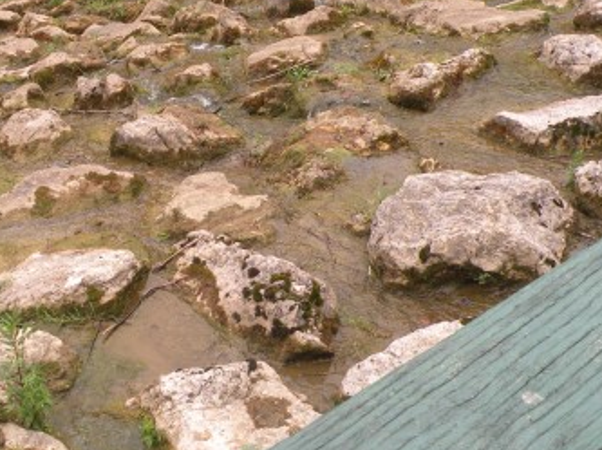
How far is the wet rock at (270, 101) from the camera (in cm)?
530.1
